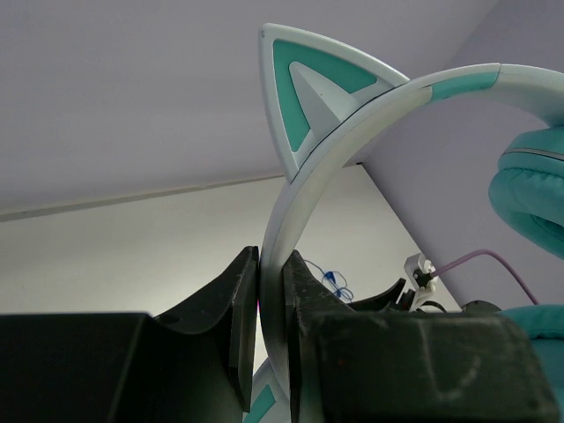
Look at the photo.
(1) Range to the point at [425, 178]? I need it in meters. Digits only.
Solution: 0.940
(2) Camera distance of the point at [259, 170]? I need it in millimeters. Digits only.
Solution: 875
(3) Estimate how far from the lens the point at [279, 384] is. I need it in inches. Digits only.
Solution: 5.3
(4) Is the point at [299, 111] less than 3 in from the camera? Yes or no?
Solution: No
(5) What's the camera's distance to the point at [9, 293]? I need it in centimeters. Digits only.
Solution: 53.4
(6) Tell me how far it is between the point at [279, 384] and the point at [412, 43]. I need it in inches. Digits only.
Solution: 30.6
